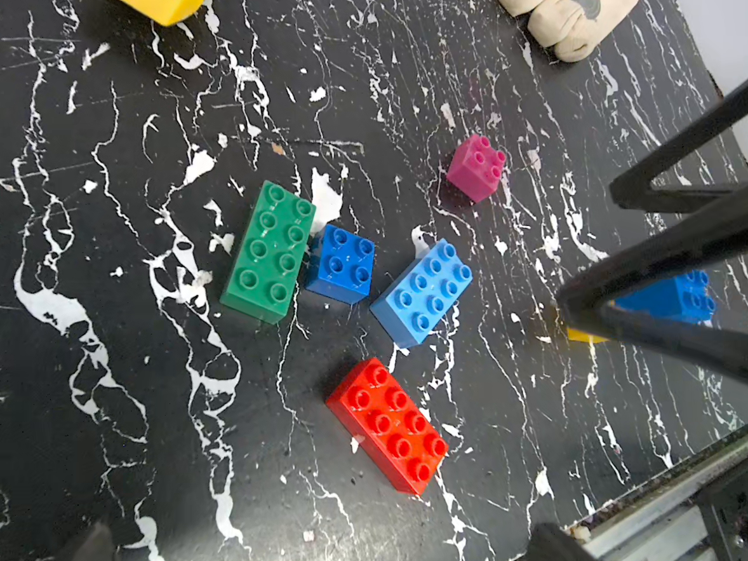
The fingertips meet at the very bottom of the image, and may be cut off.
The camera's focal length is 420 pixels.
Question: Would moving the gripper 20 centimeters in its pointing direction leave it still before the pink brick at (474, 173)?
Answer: Yes

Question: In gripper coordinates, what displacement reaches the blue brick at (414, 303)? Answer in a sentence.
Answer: Measured from the fingertips in the gripper's own frame, the blue brick at (414, 303) lies 5.3 centimeters to the right, 2.0 centimeters down and 15.7 centimeters forward.

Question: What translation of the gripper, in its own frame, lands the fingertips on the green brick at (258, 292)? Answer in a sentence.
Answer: Shift 3.2 centimeters to the left, 0.0 centimeters up and 12.6 centimeters forward.

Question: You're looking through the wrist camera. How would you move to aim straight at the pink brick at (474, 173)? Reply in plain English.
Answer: 10.4 centimeters to the right and 3.3 centimeters up, then it's aligned.

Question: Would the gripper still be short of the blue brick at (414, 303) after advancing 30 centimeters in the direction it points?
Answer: No

